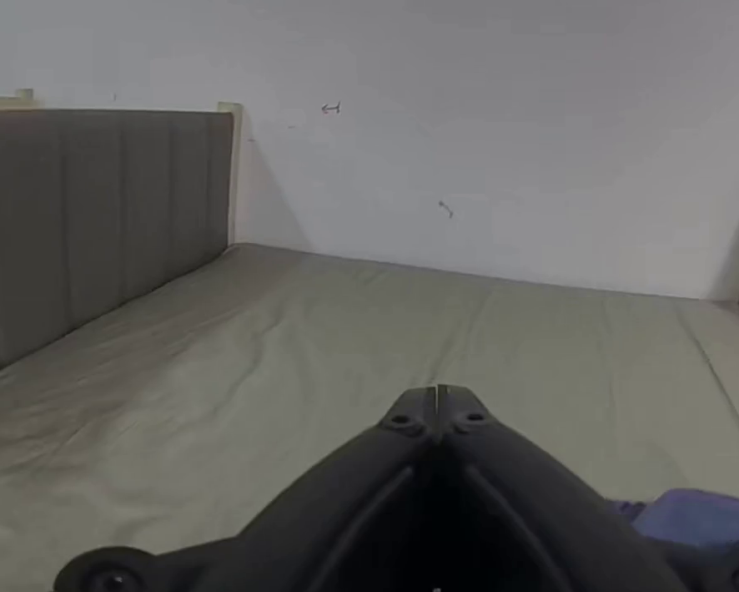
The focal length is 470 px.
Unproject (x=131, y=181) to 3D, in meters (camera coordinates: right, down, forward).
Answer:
(-0.449, -0.192, 0.805)

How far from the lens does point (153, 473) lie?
46.9 cm

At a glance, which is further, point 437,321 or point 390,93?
point 390,93

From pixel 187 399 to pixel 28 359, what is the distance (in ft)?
0.883

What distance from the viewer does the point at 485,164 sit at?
1149 mm

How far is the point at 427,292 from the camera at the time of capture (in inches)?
42.35

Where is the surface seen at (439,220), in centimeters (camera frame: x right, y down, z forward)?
(18.2, -19.5, 122.1)

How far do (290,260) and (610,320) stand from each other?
0.796m

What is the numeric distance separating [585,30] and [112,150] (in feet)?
3.660

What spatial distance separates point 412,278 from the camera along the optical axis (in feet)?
3.793

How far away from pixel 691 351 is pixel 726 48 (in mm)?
843

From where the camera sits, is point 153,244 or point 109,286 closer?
point 109,286

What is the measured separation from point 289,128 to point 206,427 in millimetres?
890

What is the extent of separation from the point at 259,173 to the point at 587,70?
0.925m

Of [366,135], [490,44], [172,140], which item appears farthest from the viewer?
[366,135]

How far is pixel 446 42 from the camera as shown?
1059 millimetres

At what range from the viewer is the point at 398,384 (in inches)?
27.40

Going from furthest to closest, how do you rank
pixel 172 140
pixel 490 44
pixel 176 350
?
pixel 490 44 > pixel 172 140 > pixel 176 350

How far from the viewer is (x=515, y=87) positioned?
106.6 centimetres

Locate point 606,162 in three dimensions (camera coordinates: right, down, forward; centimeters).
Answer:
(61.4, -33.0, 108.6)

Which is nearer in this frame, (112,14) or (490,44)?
(490,44)

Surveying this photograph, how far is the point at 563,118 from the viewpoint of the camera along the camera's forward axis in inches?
42.14

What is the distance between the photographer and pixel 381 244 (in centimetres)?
127.1
